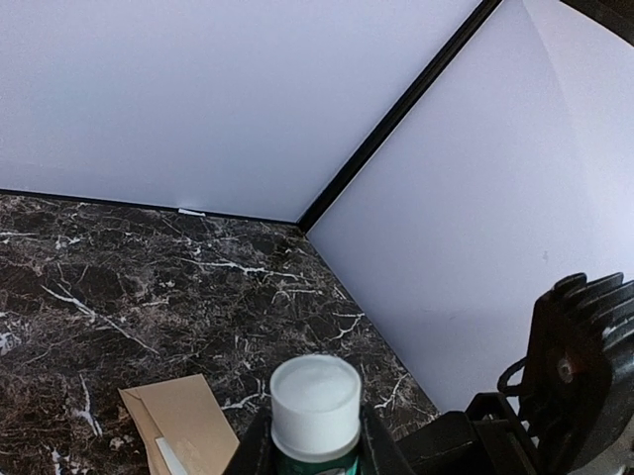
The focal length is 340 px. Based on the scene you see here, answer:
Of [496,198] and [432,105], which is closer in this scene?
[496,198]

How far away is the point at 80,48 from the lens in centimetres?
32.9

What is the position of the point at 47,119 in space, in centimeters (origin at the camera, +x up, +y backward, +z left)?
(17.0, -36.2, 37.1)

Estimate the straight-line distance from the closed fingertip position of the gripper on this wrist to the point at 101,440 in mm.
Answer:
296

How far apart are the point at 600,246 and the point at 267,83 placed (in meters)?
0.74

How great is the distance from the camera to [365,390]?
56.7 cm

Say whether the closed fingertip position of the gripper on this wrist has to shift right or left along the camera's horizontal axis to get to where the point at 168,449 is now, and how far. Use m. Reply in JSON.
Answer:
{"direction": "left", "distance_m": 0.148}

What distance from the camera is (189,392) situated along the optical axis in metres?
0.36

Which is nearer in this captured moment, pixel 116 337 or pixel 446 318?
pixel 116 337

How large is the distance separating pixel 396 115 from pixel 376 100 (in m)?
0.08

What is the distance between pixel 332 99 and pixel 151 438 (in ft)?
2.23

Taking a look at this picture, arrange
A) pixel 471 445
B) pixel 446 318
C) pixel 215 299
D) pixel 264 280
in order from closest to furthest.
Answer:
pixel 471 445
pixel 215 299
pixel 264 280
pixel 446 318

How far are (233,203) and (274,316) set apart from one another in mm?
295

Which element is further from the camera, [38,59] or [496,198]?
[496,198]

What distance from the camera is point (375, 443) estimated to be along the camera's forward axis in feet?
0.23

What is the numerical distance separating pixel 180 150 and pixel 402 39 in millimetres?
532

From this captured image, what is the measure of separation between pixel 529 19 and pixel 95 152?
0.99 meters

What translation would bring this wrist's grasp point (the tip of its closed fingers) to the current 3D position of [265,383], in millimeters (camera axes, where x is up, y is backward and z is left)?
(-150, -357, 63)

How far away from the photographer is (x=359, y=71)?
666 mm

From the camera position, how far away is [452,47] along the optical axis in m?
0.72

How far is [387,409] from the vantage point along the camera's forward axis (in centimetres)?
56.1

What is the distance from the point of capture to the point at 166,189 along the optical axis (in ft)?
1.99

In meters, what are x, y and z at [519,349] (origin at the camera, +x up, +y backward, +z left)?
(-0.243, -0.623, -0.464)

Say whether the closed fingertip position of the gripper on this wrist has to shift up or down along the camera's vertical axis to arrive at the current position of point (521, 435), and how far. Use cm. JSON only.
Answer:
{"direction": "down", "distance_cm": 2.8}

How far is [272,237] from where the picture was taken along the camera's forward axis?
30.87 inches

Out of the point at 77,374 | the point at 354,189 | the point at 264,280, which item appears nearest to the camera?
the point at 77,374

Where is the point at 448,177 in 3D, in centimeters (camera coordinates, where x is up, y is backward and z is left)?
(14.5, -75.0, -32.9)
